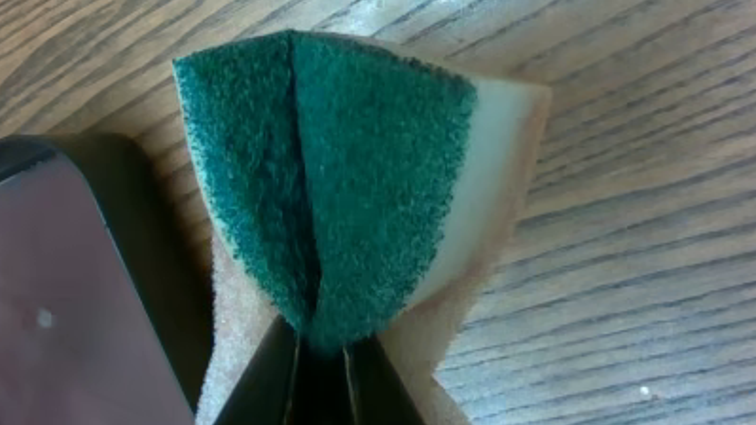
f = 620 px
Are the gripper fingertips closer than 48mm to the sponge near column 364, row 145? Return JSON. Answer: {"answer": true}
